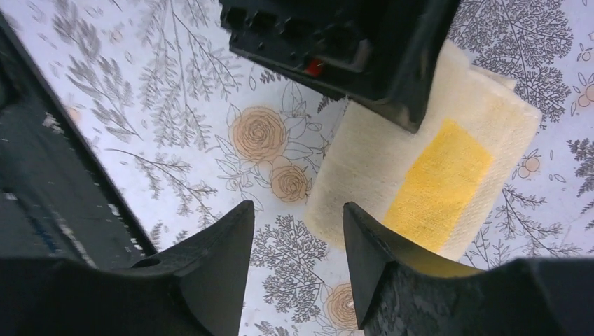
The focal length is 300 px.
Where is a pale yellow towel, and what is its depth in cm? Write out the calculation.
Position in the image: (424, 178)
Opposite edges: (344, 116), (492, 203)
Size in the image = sqrt((492 - 344)**2 + (203 - 116)**2) = 172 px
True size ~ 10.8 cm
Depth = focal length * true size / size in the image = 300 * 10.8 / 172 = 18.8 cm
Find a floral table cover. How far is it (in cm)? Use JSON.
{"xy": [209, 133], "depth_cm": 21.7}
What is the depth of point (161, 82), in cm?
21.4
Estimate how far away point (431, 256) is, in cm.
8.2
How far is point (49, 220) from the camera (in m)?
0.23
